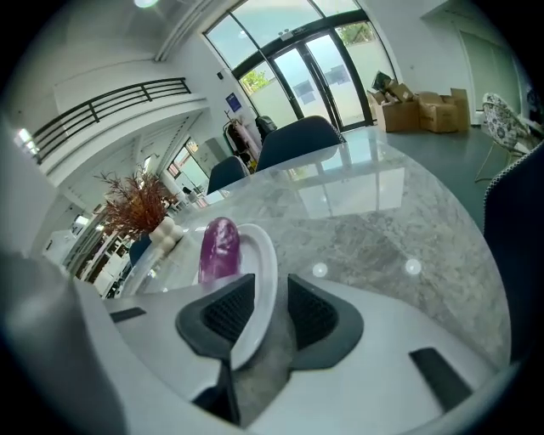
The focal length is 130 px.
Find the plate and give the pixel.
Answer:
(262, 280)

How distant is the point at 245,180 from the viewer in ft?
1.532

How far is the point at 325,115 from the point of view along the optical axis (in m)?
2.506

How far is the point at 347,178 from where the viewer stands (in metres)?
0.182

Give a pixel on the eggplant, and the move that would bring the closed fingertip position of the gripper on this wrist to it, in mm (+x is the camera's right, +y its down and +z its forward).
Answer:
[218, 247], offset (-49, -18, 23)

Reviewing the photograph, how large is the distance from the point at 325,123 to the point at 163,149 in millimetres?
5940

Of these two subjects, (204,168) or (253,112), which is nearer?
(253,112)

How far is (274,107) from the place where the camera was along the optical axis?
2.719 meters

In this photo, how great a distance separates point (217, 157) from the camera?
3495 mm

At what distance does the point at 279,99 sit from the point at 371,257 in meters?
3.789

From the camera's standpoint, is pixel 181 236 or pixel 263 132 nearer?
pixel 181 236

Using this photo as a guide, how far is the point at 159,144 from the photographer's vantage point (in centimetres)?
315.9

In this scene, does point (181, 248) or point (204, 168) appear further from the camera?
point (204, 168)

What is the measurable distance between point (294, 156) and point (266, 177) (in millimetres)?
155

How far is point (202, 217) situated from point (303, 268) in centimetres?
40.0

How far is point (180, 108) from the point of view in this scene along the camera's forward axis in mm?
2142

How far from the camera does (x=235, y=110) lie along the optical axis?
275.3 cm

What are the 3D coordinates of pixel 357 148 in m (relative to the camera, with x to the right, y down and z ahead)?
(0.196, -0.151, 0.241)

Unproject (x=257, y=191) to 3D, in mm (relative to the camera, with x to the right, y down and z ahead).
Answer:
(-33, -59, 321)
